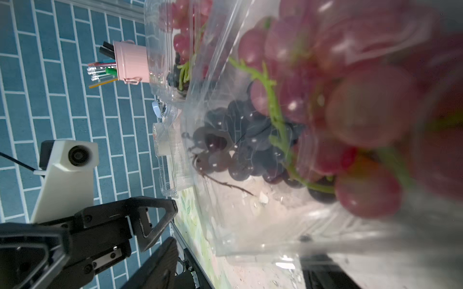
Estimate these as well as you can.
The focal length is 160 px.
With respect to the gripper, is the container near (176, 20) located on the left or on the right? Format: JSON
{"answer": "left"}
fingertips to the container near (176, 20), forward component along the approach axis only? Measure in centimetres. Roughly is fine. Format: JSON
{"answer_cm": 15}
